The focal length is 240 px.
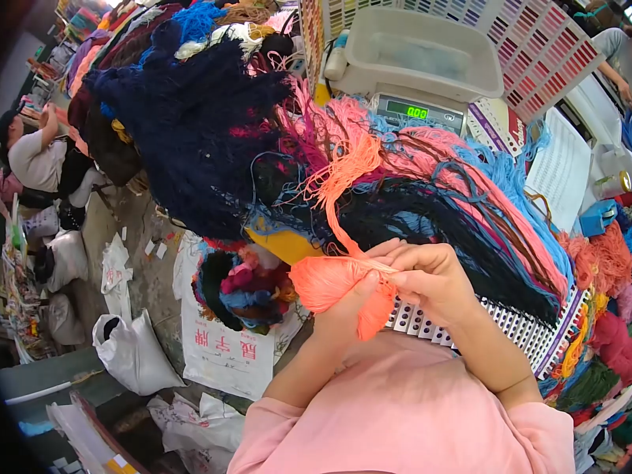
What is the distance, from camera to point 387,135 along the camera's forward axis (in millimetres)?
378

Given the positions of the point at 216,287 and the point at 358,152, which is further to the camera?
the point at 216,287

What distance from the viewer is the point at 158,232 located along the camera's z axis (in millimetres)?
1171

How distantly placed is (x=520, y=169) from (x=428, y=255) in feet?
1.218

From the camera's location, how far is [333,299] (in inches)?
8.56

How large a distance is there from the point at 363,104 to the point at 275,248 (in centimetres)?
32.1

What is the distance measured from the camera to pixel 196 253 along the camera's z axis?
110.6 cm

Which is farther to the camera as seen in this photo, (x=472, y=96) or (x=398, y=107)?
(x=398, y=107)

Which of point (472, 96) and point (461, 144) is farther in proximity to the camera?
point (461, 144)

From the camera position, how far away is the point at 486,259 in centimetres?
32.8

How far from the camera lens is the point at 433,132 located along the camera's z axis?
0.367 meters

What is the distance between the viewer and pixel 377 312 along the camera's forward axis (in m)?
0.230

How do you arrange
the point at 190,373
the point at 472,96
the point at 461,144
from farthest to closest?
the point at 190,373 → the point at 461,144 → the point at 472,96

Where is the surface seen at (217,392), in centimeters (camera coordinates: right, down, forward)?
(-54.8, 83.4, 103.5)

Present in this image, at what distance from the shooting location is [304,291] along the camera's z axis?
0.236 m

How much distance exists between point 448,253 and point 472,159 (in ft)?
0.909

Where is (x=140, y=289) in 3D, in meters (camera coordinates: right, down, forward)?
(-1.077, 0.323, 1.178)

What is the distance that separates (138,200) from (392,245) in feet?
4.958

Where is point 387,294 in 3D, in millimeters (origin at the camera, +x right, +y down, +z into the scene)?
(74, 60, 239)

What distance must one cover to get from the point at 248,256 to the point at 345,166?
29.96 inches

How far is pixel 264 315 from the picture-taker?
90.5cm

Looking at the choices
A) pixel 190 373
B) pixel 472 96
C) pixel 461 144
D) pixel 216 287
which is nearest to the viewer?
pixel 472 96

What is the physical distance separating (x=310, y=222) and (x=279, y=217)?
0.056 metres
